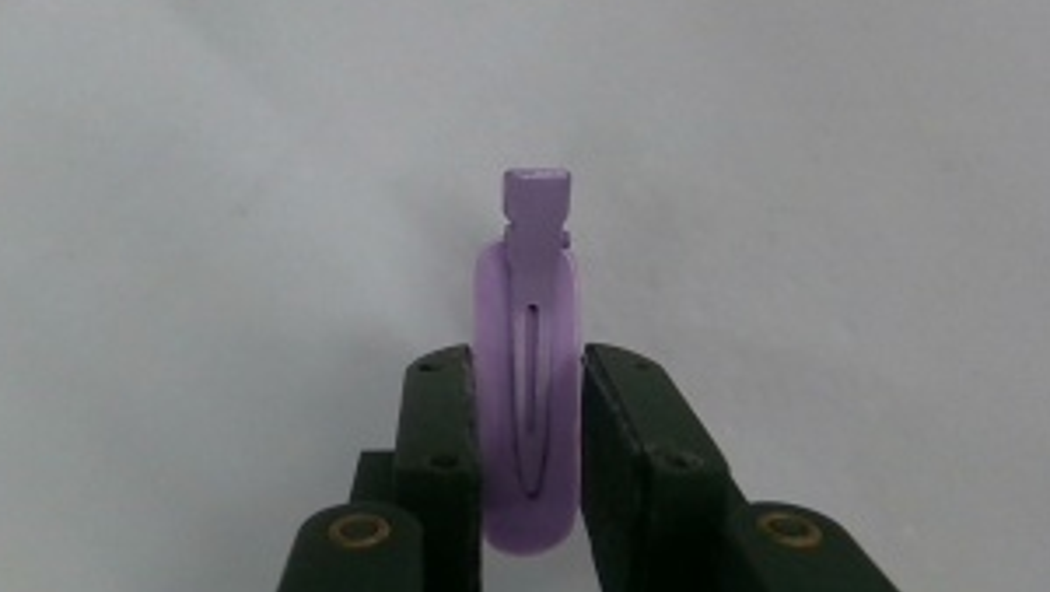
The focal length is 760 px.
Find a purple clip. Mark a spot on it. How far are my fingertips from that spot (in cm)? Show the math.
Where the fingertips would meet: pixel (527, 415), depth: about 11.2 cm
Purple clip: pixel (526, 338), depth: about 9.4 cm
Forward = object depth - fingertip depth = 9.4 - 11.2 = -1.8 cm
Right of the fingertips: about -0.2 cm
Down from the fingertips: about -1.1 cm
Distance = sqrt(forward^2 + right^2 + down^2) = sqrt((-1.8)^2 + (-0.2)^2 + (-1.1)^2) = 2.1 cm
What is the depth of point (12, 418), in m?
0.132
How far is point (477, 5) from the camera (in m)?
0.130
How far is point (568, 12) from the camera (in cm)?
13.0
